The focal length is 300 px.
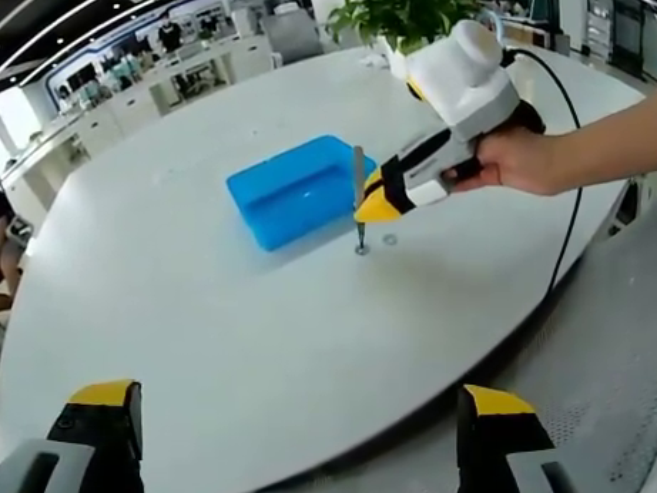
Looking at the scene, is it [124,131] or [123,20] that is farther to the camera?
[123,20]

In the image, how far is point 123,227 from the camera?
1.535 ft

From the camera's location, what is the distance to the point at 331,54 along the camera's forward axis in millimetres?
1043

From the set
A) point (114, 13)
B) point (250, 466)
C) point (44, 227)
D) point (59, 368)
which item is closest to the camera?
point (250, 466)

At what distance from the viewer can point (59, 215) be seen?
59.1 centimetres

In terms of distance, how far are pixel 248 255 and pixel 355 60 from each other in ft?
2.911

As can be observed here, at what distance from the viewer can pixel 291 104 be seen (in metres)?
0.697

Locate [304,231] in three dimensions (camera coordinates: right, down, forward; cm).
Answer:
(-2.9, -1.8, 36.3)

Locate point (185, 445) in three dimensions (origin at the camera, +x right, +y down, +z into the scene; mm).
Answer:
(-126, 186, 211)

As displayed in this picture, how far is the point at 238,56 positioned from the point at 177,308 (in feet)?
8.750

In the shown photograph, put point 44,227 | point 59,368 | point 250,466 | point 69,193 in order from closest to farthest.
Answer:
1. point 250,466
2. point 59,368
3. point 44,227
4. point 69,193

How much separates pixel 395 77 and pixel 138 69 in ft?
16.093

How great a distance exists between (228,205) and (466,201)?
345 mm

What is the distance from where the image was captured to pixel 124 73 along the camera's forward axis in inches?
136.48

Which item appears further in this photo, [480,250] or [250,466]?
[480,250]

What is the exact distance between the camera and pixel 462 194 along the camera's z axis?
0.373 meters

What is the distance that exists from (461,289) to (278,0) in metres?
6.025

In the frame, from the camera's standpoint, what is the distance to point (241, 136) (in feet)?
2.028

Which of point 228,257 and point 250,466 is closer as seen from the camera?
point 250,466

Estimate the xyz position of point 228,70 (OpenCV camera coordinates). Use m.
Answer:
(-0.928, -1.699, 2.421)

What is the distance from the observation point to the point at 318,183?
43.5 cm

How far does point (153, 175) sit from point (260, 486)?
63.8 cm

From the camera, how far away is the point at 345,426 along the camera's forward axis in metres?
0.213
